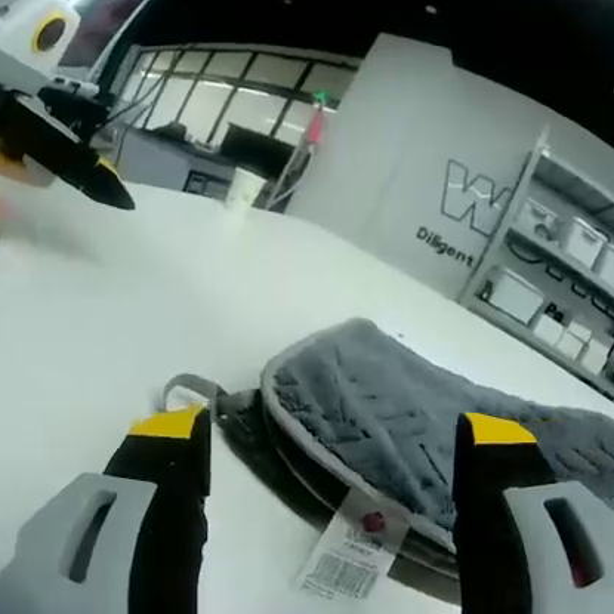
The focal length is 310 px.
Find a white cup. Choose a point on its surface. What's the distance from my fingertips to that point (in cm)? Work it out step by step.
Where the fingertips would meet: at (349, 401), depth ~ 12.8 cm
White cup: at (244, 185), depth ~ 61.7 cm
Ahead = object depth - fingertip depth = 61.7 - 12.8 = 48.9 cm
Right of the fingertips ~ -17.5 cm
Down from the fingertips ~ -23.7 cm
Total distance = sqrt(ahead**2 + right**2 + down**2) = sqrt(48.9**2 + (-17.5)**2 + (-23.7)**2) = 57.1 cm
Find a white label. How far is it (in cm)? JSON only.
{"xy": [376, 533], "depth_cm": 9.2}
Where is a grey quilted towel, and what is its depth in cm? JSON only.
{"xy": [380, 407], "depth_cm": 15.6}
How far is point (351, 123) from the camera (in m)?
2.58
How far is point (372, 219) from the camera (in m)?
2.66
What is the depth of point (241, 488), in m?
0.10
